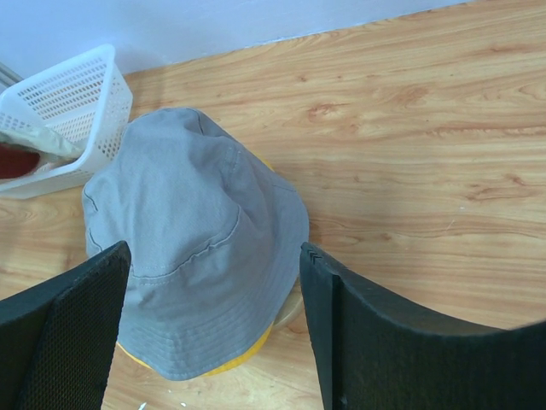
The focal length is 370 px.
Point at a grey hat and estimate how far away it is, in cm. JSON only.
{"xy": [187, 198], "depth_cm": 25.1}
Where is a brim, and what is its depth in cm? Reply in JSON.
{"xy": [184, 354], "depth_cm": 31.0}
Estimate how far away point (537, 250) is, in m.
0.35
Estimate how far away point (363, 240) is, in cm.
42.8
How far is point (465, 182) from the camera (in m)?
0.40
